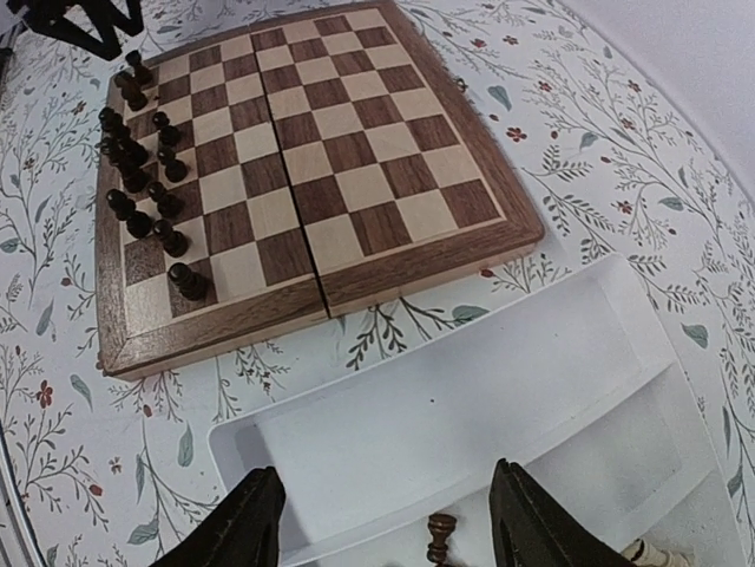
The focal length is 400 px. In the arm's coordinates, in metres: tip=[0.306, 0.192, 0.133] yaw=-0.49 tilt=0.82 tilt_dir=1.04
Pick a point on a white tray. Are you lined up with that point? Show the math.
White tray: pixel (375, 449)
Going straight down, the gripper lands at: (374, 459)
Error right in the image ≈ 0.000 m
Error up in the image ≈ 0.006 m
Image right, in the arm's axes = (cos(yaw), sin(yaw)) = (cos(-0.49), sin(-0.49)) = (0.882, -0.471)
Image up, in the arm's axes = (-sin(yaw), cos(yaw)) = (0.471, 0.882)
Move = error right · image right + error up · image up = 0.000 · (0.882, -0.471) + 0.006 · (0.471, 0.882) = (0.003, 0.005) m
New position = tip + move = (0.306, 0.192) + (0.003, 0.005) = (0.309, 0.197) m
Length of the move = √(0.003² + 0.005²) = 0.006 m
Lined up (within 0.02 m)? 0.006 < 0.02, so yes
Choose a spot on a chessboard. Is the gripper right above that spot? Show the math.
Chessboard: pixel (349, 186)
Going straight down, the gripper lands at: (374, 459)
Error right in the image ≈ -0.015 m
Error up in the image ≈ 0.160 m
Image right, in the arm's axes = (cos(yaw), sin(yaw)) = (cos(-0.49), sin(-0.49)) = (0.882, -0.471)
Image up, in the arm's axes = (-sin(yaw), cos(yaw)) = (0.471, 0.882)
Move = error right · image right + error up · image up = -0.015 · (0.882, -0.471) + 0.160 · (0.471, 0.882) = (0.062, 0.148) m
New position = tip + move = (0.306, 0.192) + (0.062, 0.148) = (0.368, 0.340) m
Length of the move = √(0.062² + 0.148²) = 0.160 m
Lined up (within 0.02 m)? 0.160 ≥ 0.02, so no
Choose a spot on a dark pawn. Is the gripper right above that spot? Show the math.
Dark pawn: pixel (192, 284)
Going straight down, the gripper lands at: (374, 459)
Error right in the image ≈ -0.100 m
Error up in the image ≈ 0.090 m
Image right, in the arm's axes = (cos(yaw), sin(yaw)) = (cos(-0.49), sin(-0.49)) = (0.882, -0.471)
Image up, in the arm's axes = (-sin(yaw), cos(yaw)) = (0.471, 0.882)
Move = error right · image right + error up · image up = -0.100 · (0.882, -0.471) + 0.090 · (0.471, 0.882) = (-0.046, 0.126) m
New position = tip + move = (0.306, 0.192) + (-0.046, 0.126) = (0.260, 0.318) m
Length of the move = √((-0.046)² + 0.126²) = 0.134 m
Lined up (within 0.02 m)? 0.134 ≥ 0.02, so no
